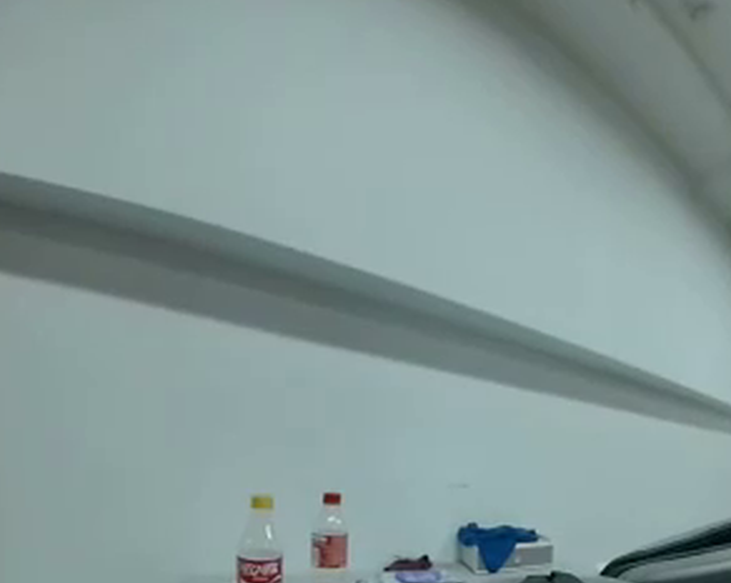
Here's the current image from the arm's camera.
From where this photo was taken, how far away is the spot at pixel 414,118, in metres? 1.193 m.
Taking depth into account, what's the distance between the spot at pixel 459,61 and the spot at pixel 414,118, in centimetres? 40.7 cm.
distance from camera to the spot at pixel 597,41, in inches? 63.3 in.
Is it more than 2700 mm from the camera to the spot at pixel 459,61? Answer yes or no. No.
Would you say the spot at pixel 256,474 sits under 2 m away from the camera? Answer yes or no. Yes.
